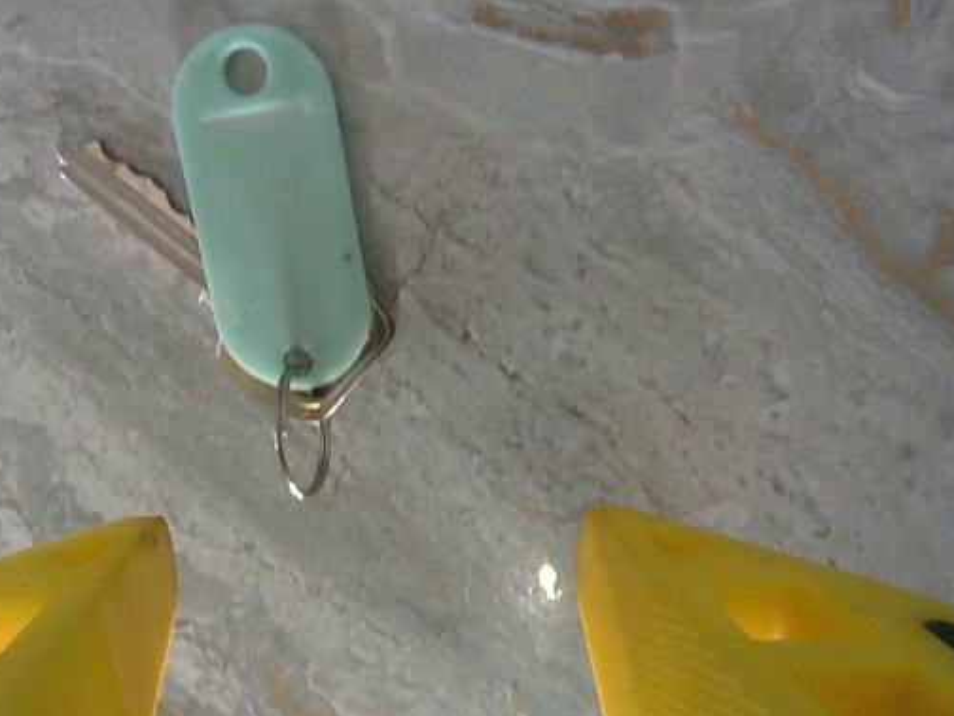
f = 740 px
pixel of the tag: (267, 139)
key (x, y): (271, 203)
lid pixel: not in this picture
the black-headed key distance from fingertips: not in the image
